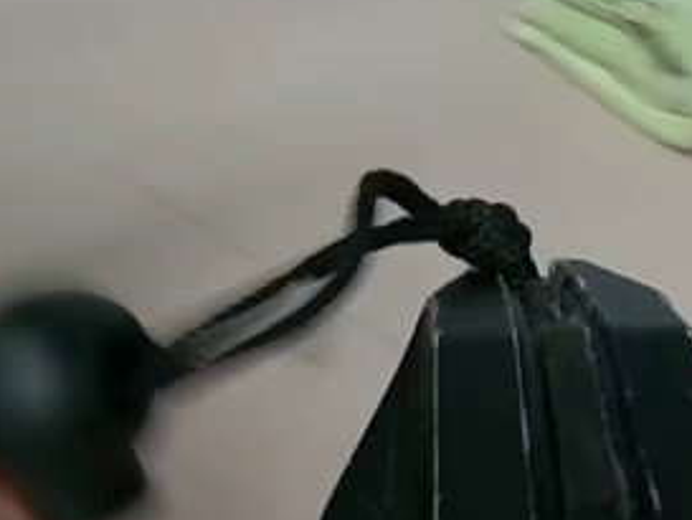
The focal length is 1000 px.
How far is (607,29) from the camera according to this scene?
0.433m

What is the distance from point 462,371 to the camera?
7.2cm

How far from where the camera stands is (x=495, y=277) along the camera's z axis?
0.090 metres

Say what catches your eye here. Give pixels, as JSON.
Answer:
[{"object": "black cord", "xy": [315, 277]}]

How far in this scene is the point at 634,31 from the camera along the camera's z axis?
41.9cm

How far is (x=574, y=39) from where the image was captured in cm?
44.6

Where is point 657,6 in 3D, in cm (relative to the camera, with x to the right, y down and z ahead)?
(13.7, -11.2, 42.5)

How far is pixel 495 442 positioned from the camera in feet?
0.218

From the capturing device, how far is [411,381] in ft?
0.244

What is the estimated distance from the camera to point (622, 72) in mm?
419

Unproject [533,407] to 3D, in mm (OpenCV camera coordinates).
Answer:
(13, 10, 70)
